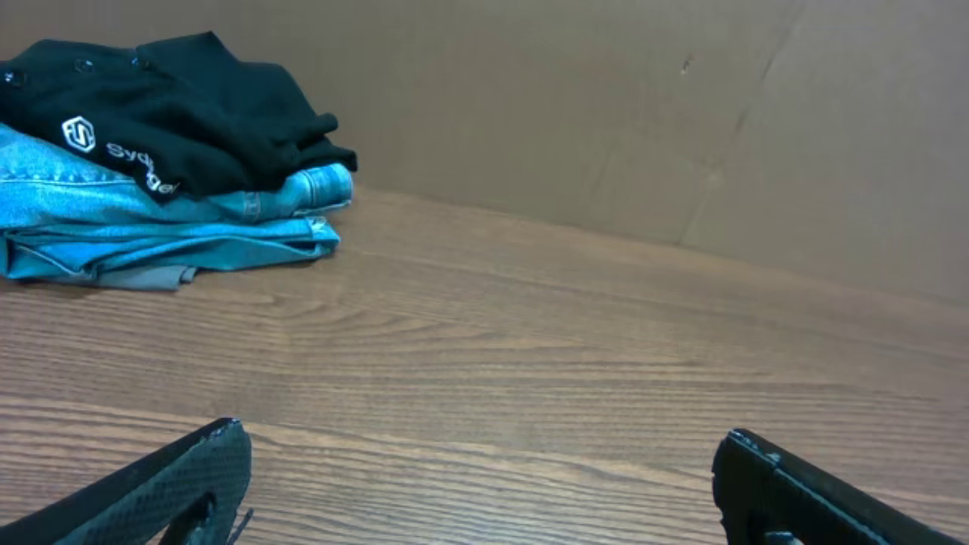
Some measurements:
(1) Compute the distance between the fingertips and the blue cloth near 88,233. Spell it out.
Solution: Three hundred forty-six millimetres.
